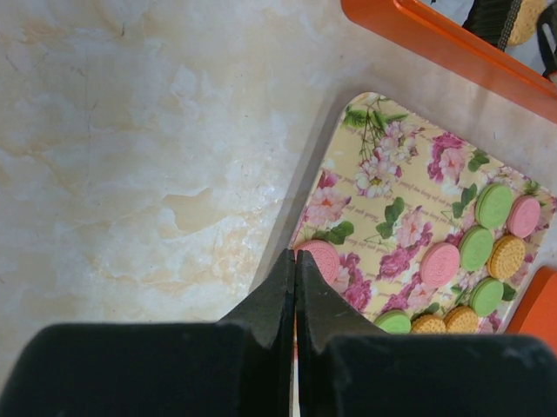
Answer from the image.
### In normalised coordinates running from -1 at the left edge to +1 at the right edge, is the orange cookie at (462, 321)'s horizontal coordinate positive or negative?
Positive

### Would a person facing the camera need to reach to their left to get the green cookie at (478, 241)?
Yes

### If this photo were turned upside down, which would then appear higher in it: the orange cookie at (462, 321) or the green cookie at (478, 241)?
The orange cookie

### If you stood in front of the camera, facing it, which way, left or right, would you turn your head to look straight at the green cookie at (478, 241)?
Left

### Suppose the floral tray at (404, 175) gets flicked horizontally so it leaves the picture as soon as possible. Does it go left or right?
Right

